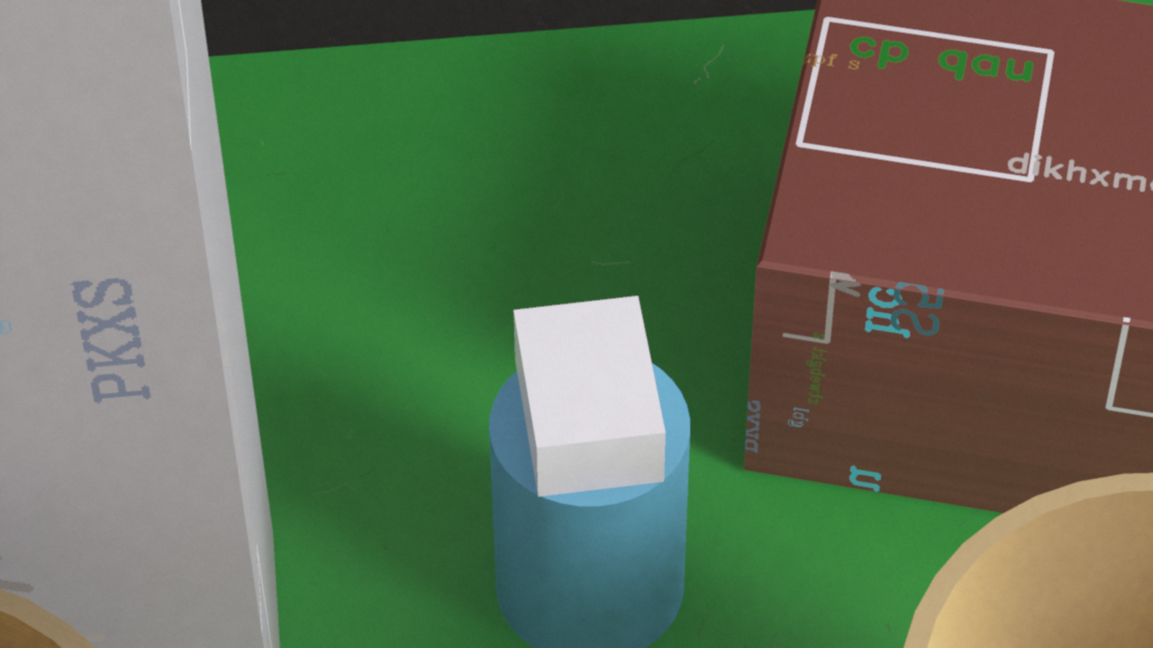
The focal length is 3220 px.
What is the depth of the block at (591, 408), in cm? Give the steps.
Physical span ≈ 2.9 cm
Edge pixels: (574, 303), (605, 488)
Span in pixels = √((605 − 574)² + (488 − 303)²) = 188 px
Depth = focal length × physical span ÷ span in pixels = 3220 × 2.9 ÷ 188 = 49.7 cm
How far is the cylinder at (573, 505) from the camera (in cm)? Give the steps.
Physical span ≈ 3.0 cm
Edge pixels: (493, 505), (686, 505)
Span in pixels = 686 − 493 = 193 px
Depth = focal length × physical span ÷ span in pixels = 3220 × 3.0 ÷ 193 = 50.1 cm
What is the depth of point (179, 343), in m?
0.406
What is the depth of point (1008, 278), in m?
0.501
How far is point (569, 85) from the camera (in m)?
0.602
